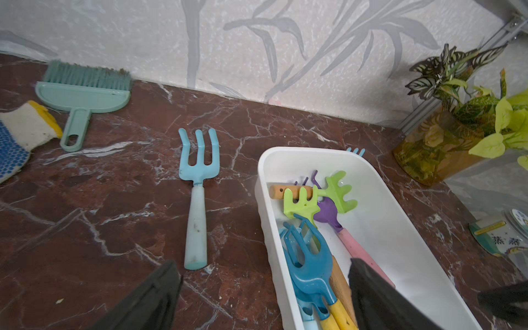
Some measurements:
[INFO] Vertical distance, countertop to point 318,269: 1.1 inches
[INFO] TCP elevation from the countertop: 6.5 inches
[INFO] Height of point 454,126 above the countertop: 6.0 inches
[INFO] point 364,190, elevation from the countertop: 1.4 inches
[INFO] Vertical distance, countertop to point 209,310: 0.0 inches
